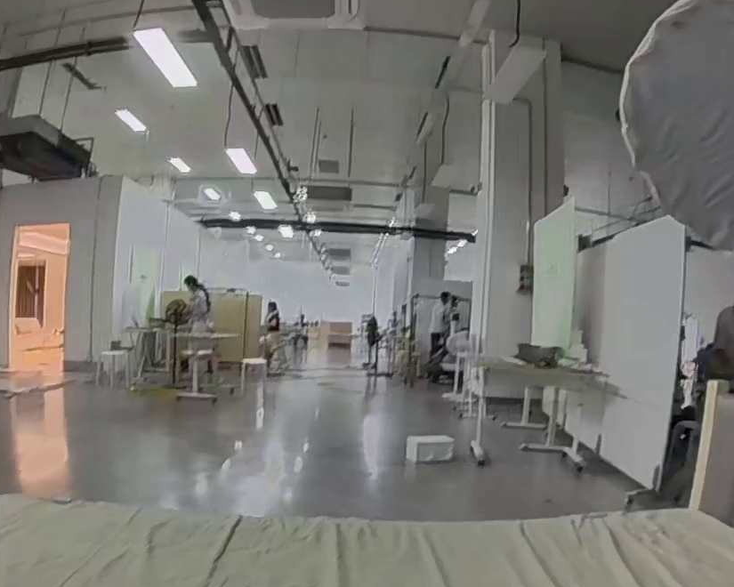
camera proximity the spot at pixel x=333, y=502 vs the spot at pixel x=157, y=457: The spot at pixel x=333, y=502
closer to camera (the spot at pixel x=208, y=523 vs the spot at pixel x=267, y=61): The spot at pixel x=208, y=523
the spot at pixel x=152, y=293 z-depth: 7.60 m
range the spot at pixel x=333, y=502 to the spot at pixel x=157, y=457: 1.45 m
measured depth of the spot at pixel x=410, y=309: 7.98 m
